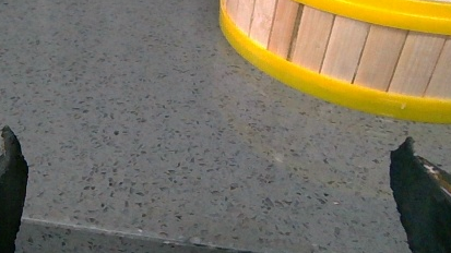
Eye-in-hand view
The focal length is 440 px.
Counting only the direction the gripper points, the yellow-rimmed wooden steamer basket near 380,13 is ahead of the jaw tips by 0.120 metres.
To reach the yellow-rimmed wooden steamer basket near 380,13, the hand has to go right.
